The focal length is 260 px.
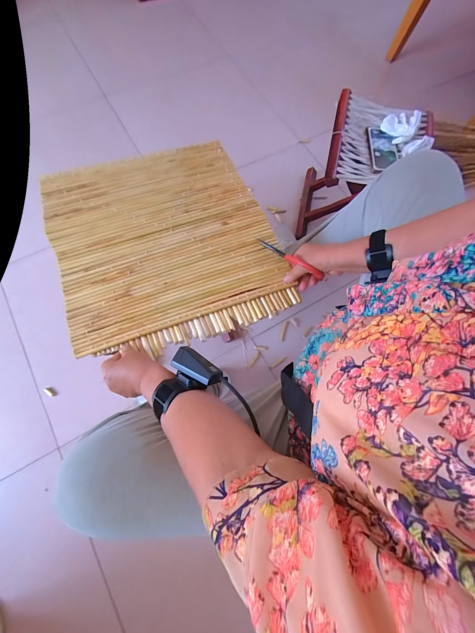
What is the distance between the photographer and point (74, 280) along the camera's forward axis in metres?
0.504

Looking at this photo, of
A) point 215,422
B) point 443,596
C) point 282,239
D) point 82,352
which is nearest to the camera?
point 443,596

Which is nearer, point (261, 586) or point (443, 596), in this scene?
point (443, 596)

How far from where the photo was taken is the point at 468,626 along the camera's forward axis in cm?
8.3

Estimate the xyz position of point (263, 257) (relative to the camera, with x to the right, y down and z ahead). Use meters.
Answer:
(0.055, -0.123, 0.544)

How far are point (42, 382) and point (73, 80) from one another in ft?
4.840

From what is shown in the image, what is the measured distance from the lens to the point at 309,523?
0.151m

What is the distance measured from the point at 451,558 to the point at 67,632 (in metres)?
0.972

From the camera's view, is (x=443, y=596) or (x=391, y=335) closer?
(x=443, y=596)

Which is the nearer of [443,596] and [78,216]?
[443,596]

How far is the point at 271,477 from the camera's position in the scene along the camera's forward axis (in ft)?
0.698

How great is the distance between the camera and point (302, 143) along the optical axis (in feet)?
3.629

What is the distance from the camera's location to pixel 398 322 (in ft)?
0.650

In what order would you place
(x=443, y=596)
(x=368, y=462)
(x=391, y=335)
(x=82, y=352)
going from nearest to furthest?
(x=443, y=596), (x=368, y=462), (x=391, y=335), (x=82, y=352)

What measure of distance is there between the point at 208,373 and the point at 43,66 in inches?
80.40

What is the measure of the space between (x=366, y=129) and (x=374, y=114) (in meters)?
0.073

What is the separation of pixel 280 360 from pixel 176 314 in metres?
0.420

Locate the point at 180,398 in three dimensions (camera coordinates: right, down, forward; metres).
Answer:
(-0.073, 0.105, 0.333)

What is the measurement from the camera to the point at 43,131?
131.8cm

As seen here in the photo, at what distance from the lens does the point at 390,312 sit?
216 mm

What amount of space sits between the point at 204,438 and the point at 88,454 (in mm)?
158

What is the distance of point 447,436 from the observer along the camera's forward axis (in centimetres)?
12.1

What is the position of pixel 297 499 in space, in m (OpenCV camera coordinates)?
(0.037, 0.115, 0.164)
